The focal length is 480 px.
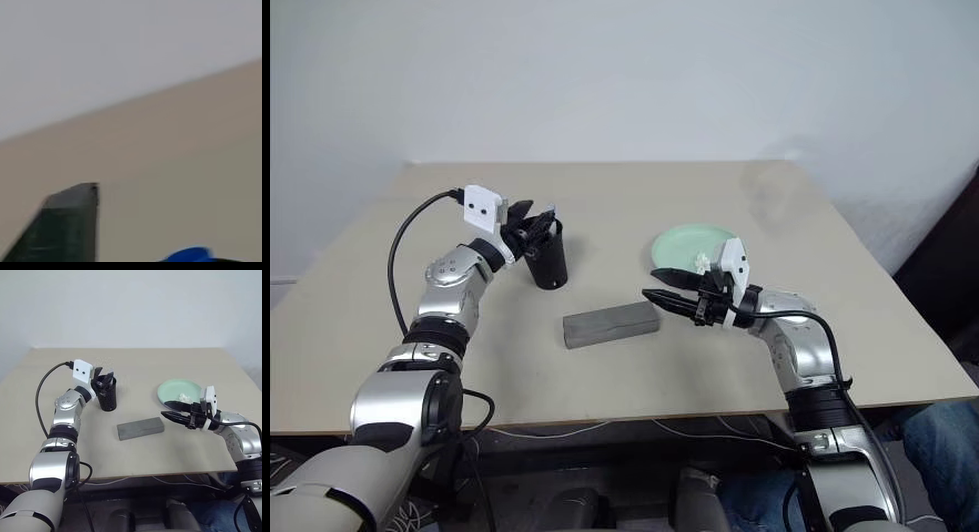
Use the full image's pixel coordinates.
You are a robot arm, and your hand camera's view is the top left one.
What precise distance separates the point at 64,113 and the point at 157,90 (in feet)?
0.441

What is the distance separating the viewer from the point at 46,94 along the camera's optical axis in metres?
0.624

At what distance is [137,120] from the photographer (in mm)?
580

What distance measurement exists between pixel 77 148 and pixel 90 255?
1.476 feet

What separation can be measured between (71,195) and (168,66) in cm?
62.8

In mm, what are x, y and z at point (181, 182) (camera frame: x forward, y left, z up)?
(421, -44, -45)

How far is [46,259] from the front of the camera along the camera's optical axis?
0.222 feet

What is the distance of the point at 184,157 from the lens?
1.526 ft

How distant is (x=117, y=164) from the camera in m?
0.475

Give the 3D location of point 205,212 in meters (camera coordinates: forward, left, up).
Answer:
(0.368, -0.057, -0.063)

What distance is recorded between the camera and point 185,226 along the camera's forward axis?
0.353 metres

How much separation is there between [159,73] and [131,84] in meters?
0.048

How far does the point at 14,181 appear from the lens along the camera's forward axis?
18.62 inches

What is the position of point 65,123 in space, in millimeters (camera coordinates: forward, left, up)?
(600, 81, 9)

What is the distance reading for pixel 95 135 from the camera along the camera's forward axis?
0.550 metres

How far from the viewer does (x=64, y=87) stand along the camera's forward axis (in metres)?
0.633
